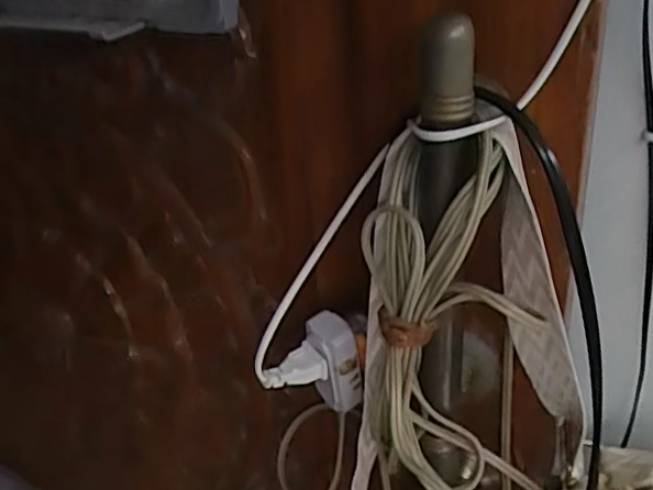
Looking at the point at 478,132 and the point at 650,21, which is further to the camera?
the point at 650,21

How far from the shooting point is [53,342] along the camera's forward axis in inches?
28.79

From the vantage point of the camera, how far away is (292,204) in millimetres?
642

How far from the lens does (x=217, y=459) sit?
2.209ft

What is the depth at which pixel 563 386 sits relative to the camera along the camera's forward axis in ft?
1.374

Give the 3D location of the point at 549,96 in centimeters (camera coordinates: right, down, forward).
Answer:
(11.6, -7.8, 36.4)

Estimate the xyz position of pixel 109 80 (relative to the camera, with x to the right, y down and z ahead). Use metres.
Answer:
(-0.169, -0.128, 0.542)

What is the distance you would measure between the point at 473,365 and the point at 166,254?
0.268 metres

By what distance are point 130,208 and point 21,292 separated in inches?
8.47

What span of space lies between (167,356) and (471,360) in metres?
0.308

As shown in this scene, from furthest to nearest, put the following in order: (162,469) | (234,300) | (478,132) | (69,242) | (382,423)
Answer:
(162,469), (69,242), (234,300), (382,423), (478,132)

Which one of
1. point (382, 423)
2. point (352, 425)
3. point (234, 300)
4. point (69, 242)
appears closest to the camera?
point (382, 423)

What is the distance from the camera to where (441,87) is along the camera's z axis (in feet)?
1.103

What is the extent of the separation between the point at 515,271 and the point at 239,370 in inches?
11.33

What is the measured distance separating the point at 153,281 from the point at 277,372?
23.2 cm

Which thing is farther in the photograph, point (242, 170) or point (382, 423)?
point (242, 170)

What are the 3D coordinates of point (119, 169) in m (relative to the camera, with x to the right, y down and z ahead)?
(-0.166, -0.060, 0.558)

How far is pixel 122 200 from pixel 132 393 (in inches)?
8.97

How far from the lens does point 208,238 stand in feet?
1.854

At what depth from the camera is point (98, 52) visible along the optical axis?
0.511 m

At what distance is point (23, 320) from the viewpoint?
2.419 feet

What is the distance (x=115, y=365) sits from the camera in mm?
697

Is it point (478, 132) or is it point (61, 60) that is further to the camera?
point (61, 60)
